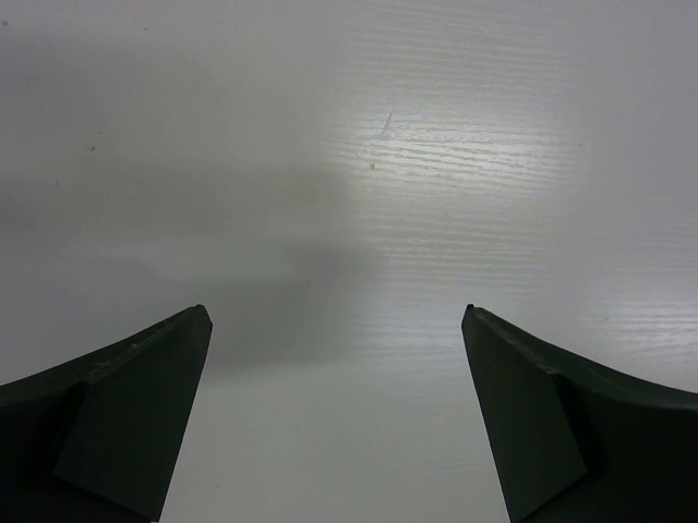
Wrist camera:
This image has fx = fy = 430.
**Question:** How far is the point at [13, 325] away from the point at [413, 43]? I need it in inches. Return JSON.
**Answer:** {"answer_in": 8.4}

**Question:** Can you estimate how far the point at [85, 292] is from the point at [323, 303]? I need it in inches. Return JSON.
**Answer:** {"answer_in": 4.2}

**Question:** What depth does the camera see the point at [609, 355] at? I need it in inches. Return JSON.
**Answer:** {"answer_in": 9.9}

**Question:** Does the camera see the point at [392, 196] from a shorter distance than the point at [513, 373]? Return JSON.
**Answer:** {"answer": false}

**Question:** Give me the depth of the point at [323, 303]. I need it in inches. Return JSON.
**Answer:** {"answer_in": 8.2}

